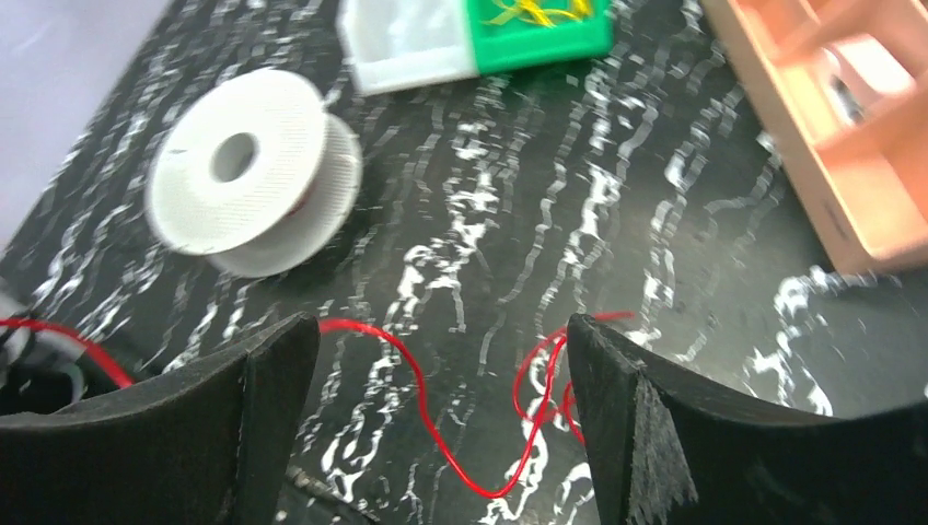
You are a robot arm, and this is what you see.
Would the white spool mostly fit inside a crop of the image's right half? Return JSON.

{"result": "no"}

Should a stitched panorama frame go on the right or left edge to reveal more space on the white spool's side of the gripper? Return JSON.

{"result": "left"}

